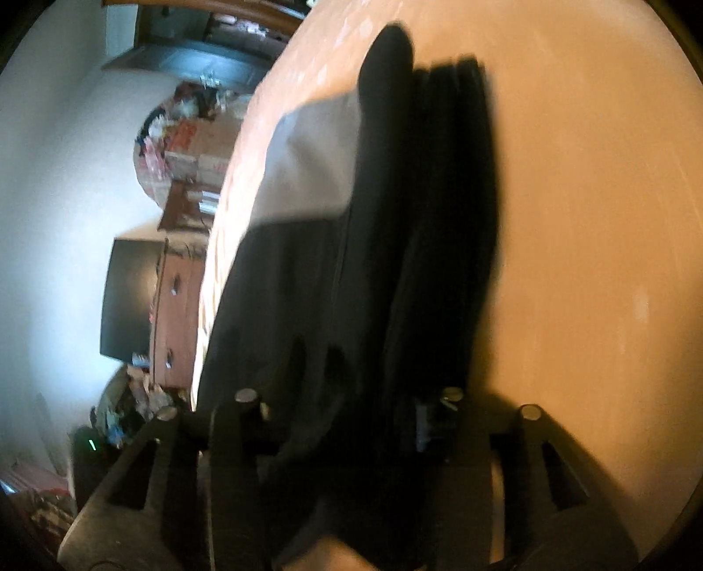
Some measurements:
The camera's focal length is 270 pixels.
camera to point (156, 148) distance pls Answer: 1.34 m
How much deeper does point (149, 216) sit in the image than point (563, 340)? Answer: 1.50 m
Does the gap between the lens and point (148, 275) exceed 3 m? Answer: No
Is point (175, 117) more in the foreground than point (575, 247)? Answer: No
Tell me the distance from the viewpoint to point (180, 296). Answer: 1.41 m
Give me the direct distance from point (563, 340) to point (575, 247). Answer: 0.03 m
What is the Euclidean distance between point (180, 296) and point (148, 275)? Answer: 0.35 m
